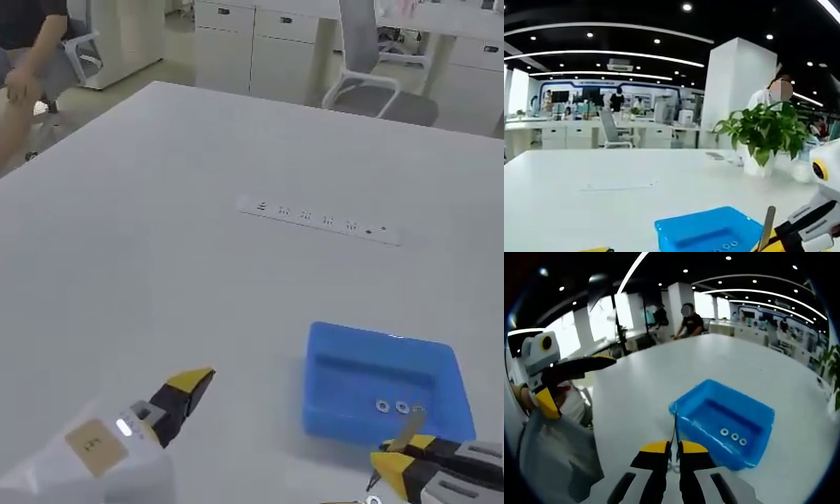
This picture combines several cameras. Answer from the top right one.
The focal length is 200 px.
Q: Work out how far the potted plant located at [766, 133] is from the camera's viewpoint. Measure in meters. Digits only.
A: 0.627
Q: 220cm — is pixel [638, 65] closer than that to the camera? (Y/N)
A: N
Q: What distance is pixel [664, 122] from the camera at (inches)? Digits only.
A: 137.9
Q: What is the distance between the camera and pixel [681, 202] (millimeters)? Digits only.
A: 490
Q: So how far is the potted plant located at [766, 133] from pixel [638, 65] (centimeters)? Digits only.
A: 513.4
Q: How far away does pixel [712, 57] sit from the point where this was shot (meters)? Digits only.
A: 3.840
